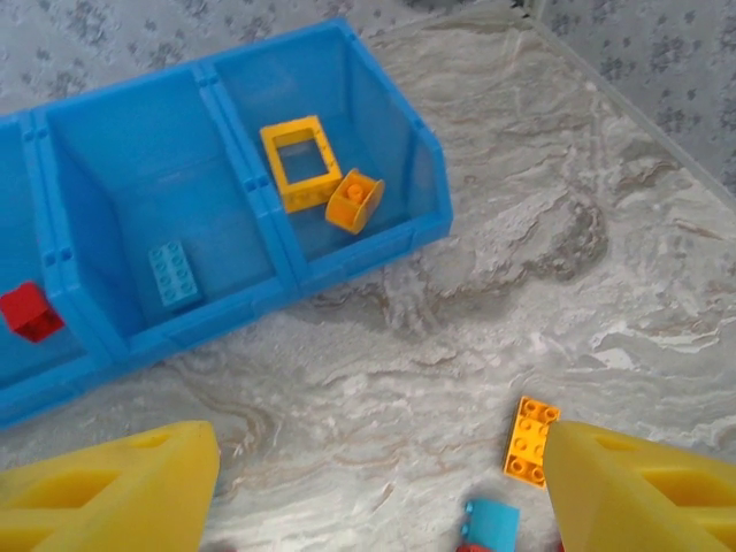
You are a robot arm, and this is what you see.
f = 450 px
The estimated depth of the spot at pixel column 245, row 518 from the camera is 13.5 in.
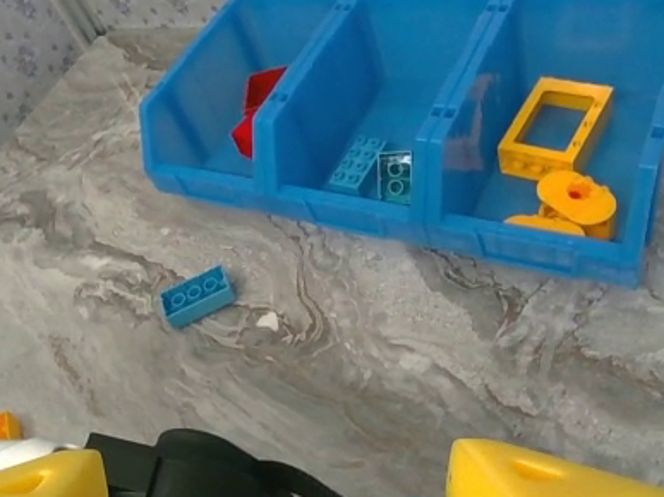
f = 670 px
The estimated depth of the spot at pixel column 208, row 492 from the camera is 8.4 in.
